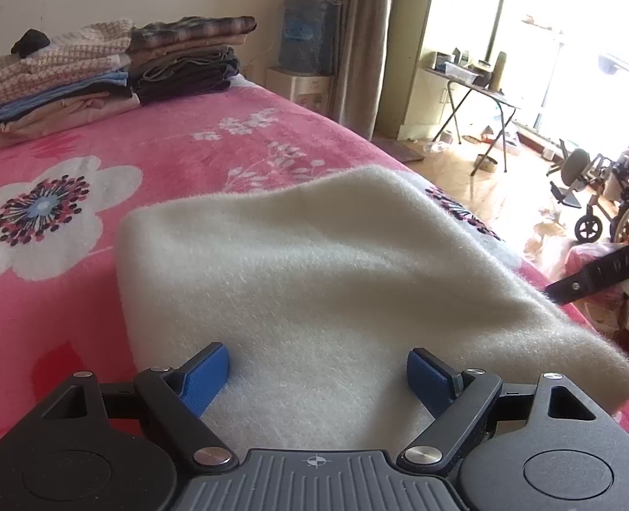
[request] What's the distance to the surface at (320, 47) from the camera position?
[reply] roughly 1.51 m
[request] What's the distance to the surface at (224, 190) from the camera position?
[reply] roughly 0.36 m
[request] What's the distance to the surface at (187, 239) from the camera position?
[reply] roughly 0.21 m
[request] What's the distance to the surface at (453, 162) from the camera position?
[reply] roughly 1.93 m
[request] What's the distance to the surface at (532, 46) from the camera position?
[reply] roughly 2.12 m
